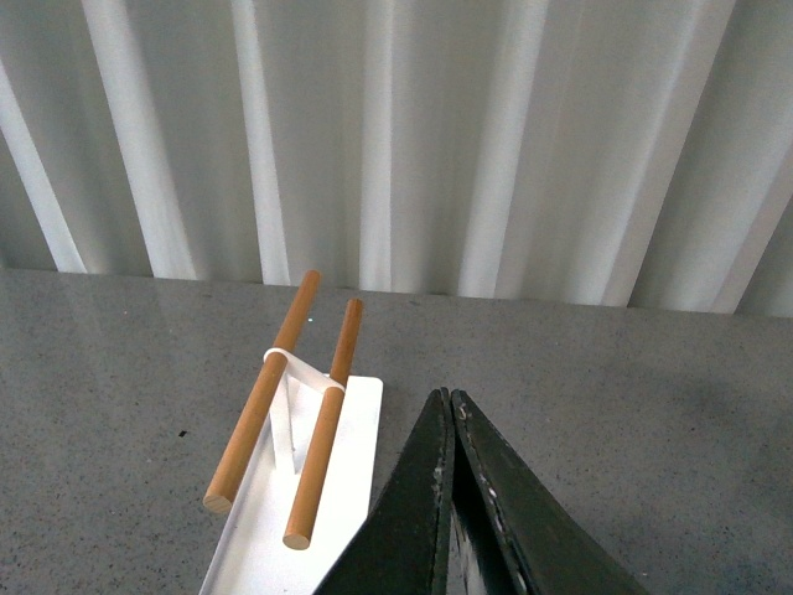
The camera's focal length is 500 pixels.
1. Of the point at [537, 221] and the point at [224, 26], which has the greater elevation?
point at [224, 26]
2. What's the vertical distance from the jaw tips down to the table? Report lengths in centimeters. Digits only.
28.0
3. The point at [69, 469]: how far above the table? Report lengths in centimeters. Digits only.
0.0
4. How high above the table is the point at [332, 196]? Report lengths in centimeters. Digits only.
13.1
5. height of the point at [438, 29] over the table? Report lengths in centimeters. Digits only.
33.5
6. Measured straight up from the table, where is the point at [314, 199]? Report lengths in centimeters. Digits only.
13.0
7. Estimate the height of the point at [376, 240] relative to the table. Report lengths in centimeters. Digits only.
8.4
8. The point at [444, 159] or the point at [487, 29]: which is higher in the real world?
point at [487, 29]
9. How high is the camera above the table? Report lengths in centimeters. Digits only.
35.0
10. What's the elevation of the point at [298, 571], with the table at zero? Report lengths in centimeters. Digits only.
0.0
